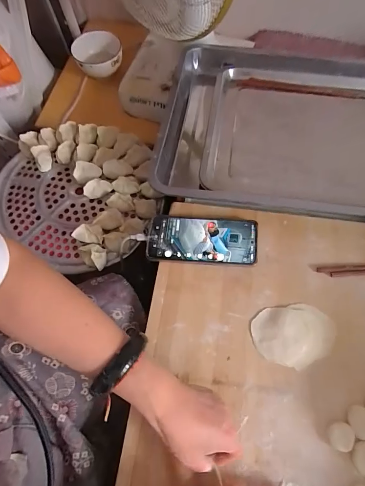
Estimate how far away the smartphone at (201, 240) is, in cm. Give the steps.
Edges: (146, 236), (257, 242)
Actual size across the view: about 16.9 cm
Apparent size = sqrt((257 - 146)^2 + (242 - 236)^2) = 111 px
Focal length: about 300 px
Depth = focal length * actual size / apparent size = 300 * 16.9 / 111 = 45.7 cm
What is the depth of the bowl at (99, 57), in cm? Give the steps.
Edges: (71, 53), (122, 53)
Actual size across the view: about 12.0 cm
Apparent size = 122 - 71 = 51 px
Depth = focal length * actual size / apparent size = 300 * 12.0 / 51 = 70.6 cm
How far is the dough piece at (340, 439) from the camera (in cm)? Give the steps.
Edges: (341, 421), (341, 452)
Actual size across the view: about 3.7 cm
Apparent size = 452 - 421 = 31 px
Depth = focal length * actual size / apparent size = 300 * 3.7 / 31 = 35.8 cm
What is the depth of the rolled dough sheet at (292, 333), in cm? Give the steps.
Edges: (250, 335), (336, 335)
Actual size across the view: about 11.6 cm
Apparent size = 336 - 250 = 86 px
Depth = focal length * actual size / apparent size = 300 * 11.6 / 86 = 40.5 cm
